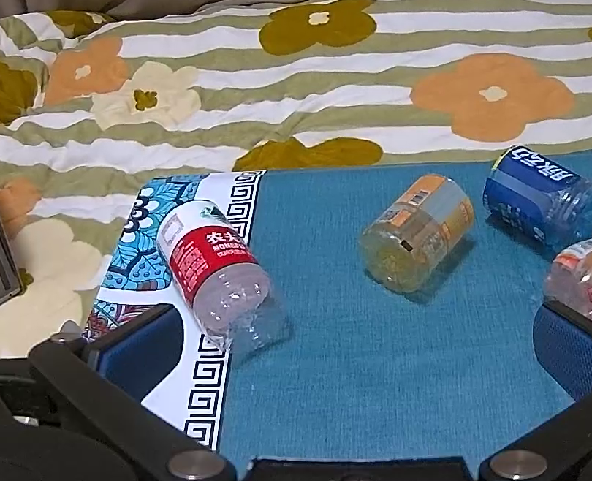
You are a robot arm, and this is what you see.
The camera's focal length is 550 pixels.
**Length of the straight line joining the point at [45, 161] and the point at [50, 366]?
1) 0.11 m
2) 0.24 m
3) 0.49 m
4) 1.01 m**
4)

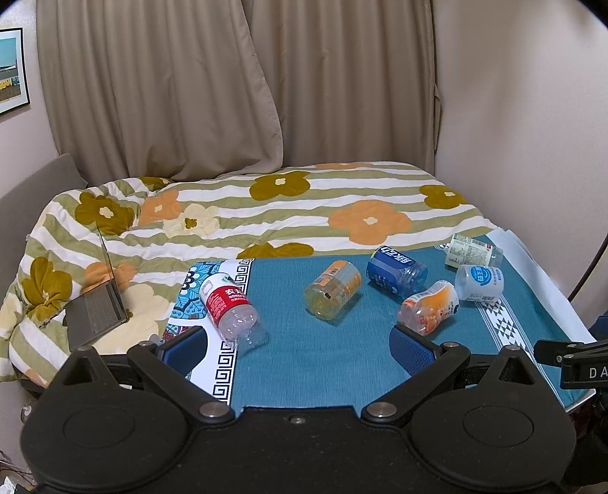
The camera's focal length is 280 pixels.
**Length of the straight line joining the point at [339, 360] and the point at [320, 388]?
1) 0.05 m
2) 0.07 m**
1)

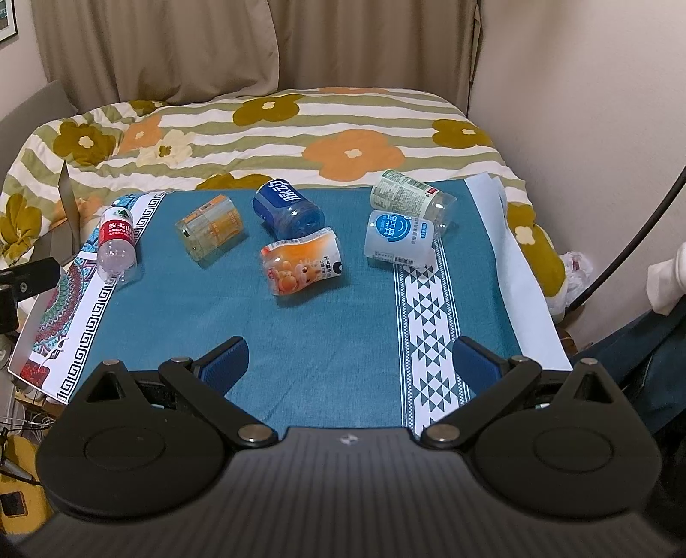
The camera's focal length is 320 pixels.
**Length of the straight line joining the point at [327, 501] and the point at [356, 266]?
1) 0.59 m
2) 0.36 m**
2)

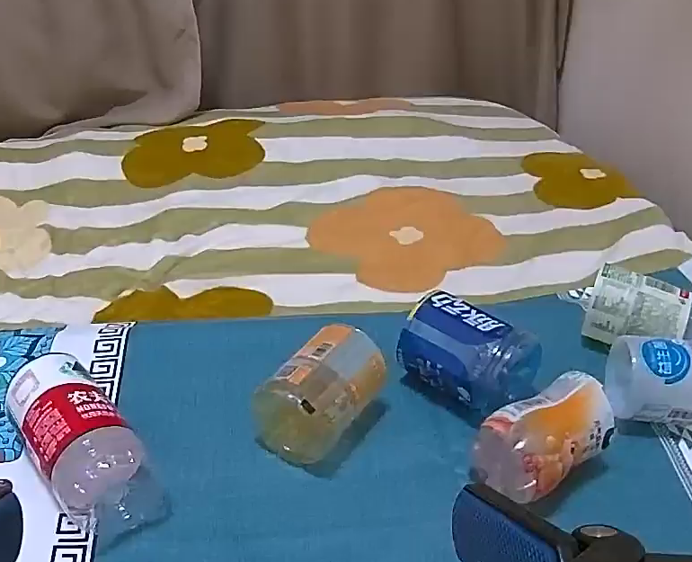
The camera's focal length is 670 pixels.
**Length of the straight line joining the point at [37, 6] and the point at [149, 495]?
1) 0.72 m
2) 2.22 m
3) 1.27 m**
3)

